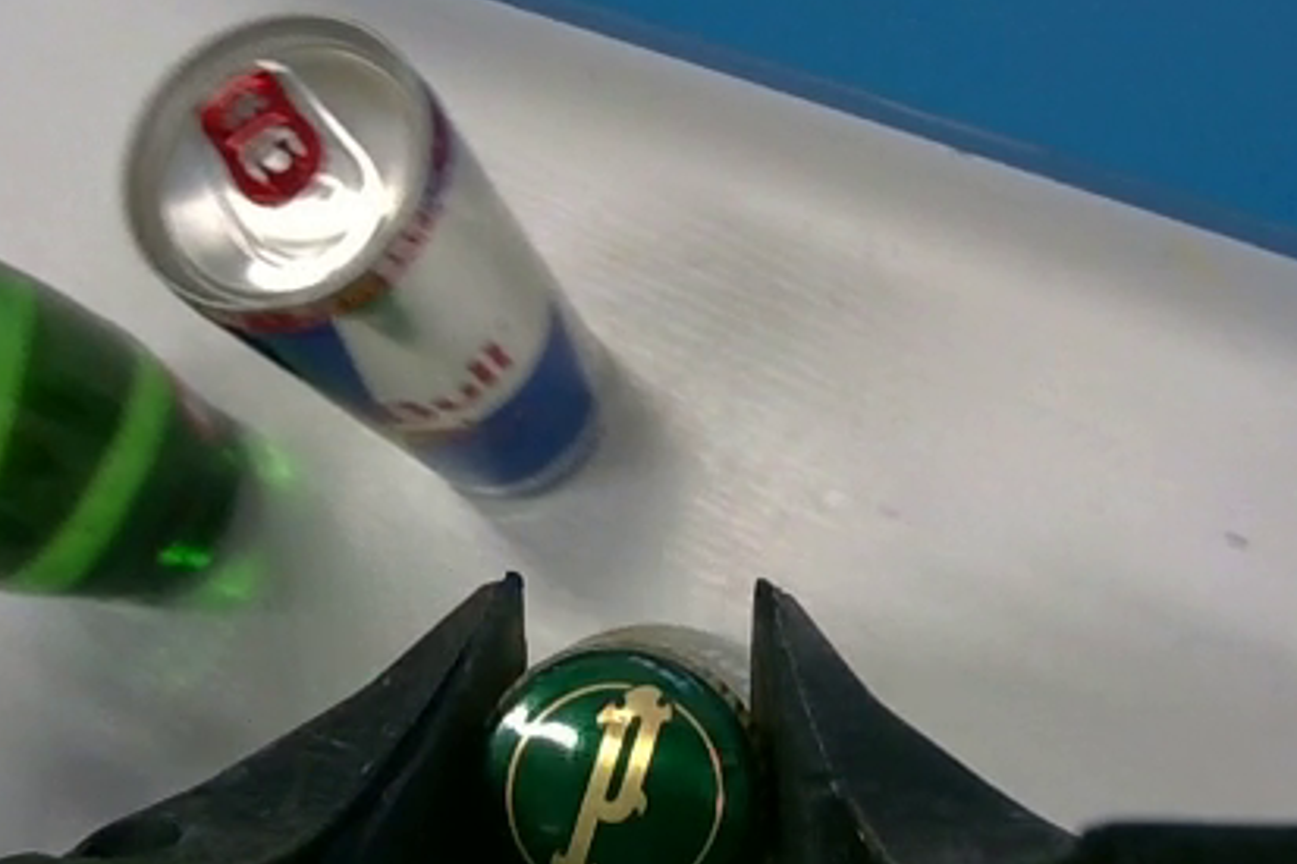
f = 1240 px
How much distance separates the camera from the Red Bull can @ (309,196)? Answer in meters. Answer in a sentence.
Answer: From the viewpoint of this photo, the Red Bull can @ (309,196) is 0.191 m away.
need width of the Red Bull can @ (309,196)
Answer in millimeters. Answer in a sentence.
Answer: The Red Bull can @ (309,196) has a width of 50 mm.
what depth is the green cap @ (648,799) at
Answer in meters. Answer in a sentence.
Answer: The z-distance from the camera to the green cap @ (648,799) is 0.085 m.
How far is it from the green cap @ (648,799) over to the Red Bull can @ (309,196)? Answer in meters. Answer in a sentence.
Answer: The distance of the green cap @ (648,799) from the Red Bull can @ (309,196) is about 0.136 m.
